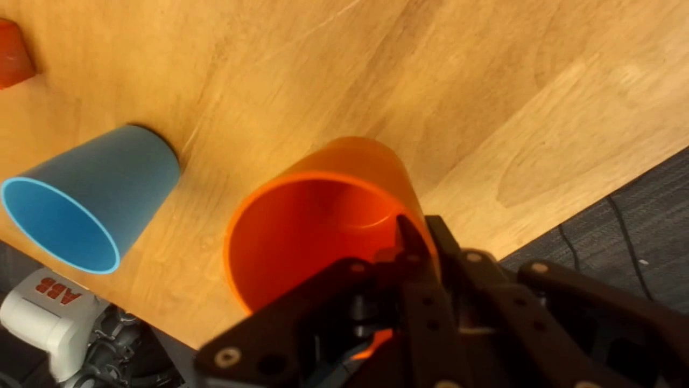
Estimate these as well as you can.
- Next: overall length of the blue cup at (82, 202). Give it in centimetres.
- roughly 9.8cm
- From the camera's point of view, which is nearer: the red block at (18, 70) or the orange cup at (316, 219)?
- the orange cup
